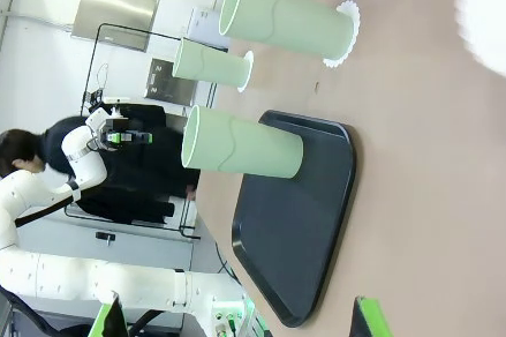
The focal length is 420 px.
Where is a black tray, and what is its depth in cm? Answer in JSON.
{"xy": [288, 219], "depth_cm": 59.1}
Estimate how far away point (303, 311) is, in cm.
50.4
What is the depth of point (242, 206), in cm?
77.0
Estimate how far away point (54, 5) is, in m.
3.696
